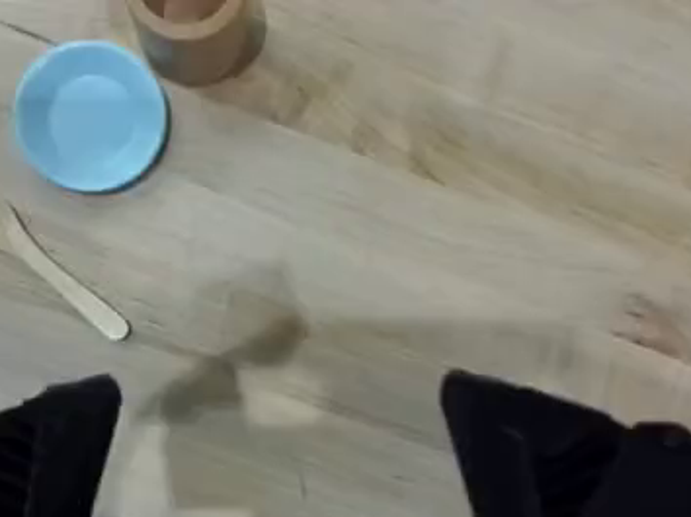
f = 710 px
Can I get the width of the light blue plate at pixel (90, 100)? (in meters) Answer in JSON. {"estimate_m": 0.079}
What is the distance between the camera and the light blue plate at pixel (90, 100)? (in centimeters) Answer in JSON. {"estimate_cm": 38.1}
